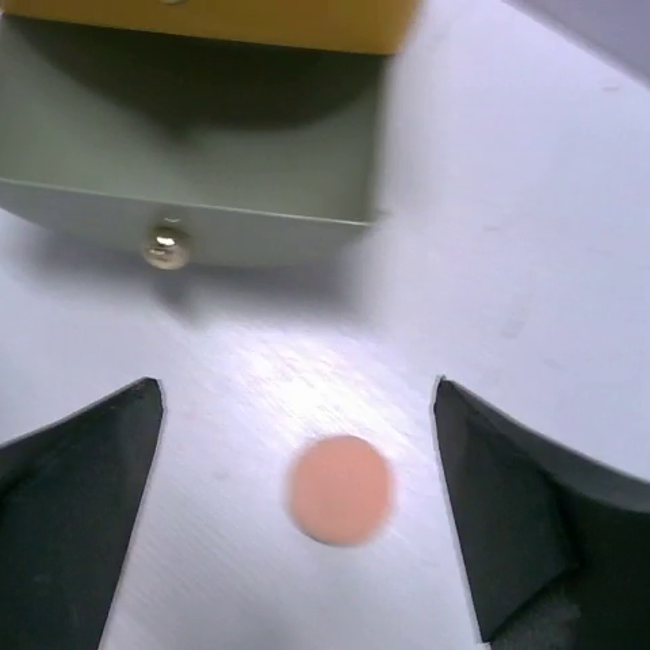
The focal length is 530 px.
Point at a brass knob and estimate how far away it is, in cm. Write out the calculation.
Position in the image: (167, 251)
Endpoints: (144, 248), (188, 248)
Size in pixels = 188 - 144 = 44 px
Real size ≈ 2.3 cm
Depth = focal length × real size / size in pixels = 530 × 2.3 / 44 = 27.7 cm
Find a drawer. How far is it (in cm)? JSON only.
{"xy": [100, 134], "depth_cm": 33.2}
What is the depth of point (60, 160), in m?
0.313
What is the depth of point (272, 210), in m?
0.352
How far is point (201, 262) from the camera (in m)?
0.315
